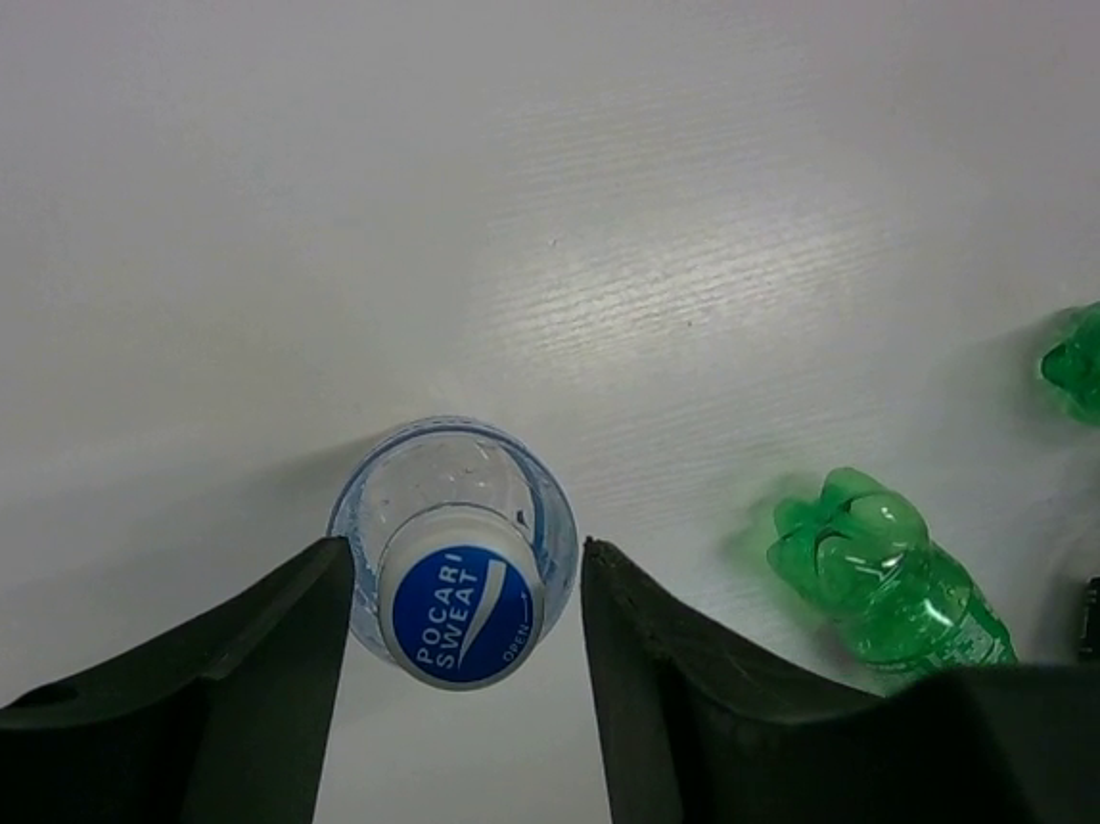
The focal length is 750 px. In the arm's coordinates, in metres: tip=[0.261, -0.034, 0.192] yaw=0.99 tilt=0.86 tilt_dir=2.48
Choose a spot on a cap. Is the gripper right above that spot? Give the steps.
Cap: at (462, 598)
Spot straight below the gripper: (460, 553)
Error right in the picture: about -0.001 m
Error up in the picture: about -0.004 m
Picture right, in the arm's axes = (cos(yaw), sin(yaw)) = (cos(0.99), sin(0.99)) = (0.549, 0.836)
Picture up, in the arm's axes = (-sin(yaw), cos(yaw)) = (-0.836, 0.549)
Move = error right * picture right + error up * picture up = -0.001 * (0.549, 0.836) + (-0.004) * (-0.836, 0.549) = (0.003, -0.003) m
Goal = tip + move = (0.261, -0.034) + (0.003, -0.003) = (0.264, -0.037) m
Distance to move = sqrt(0.003^2 + (-0.003)^2) = 0.004 m
Lined up (within 0.02 m)? 0.004 < 0.02, so yes
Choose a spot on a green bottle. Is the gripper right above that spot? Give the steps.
Green bottle: at (855, 550)
Spot straight below the gripper: (460, 553)
Error right in the picture: about 0.164 m
Error up in the picture: about -0.022 m
Picture right, in the arm's axes = (cos(yaw), sin(yaw)) = (cos(0.99), sin(0.99)) = (0.549, 0.836)
Picture up, in the arm's axes = (-sin(yaw), cos(yaw)) = (-0.836, 0.549)
Move = error right * picture right + error up * picture up = 0.164 * (0.549, 0.836) + (-0.022) * (-0.836, 0.549) = (0.108, 0.125) m
Goal = tip + move = (0.261, -0.034) + (0.108, 0.125) = (0.369, 0.091) m
Distance to move = sqrt(0.108^2 + 0.125^2) = 0.165 m
Lined up (within 0.02 m)? 0.165 >= 0.02, so no
